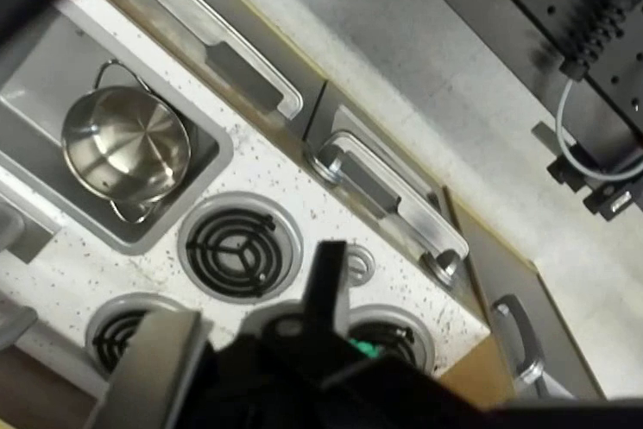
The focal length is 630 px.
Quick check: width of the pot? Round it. 5 inches
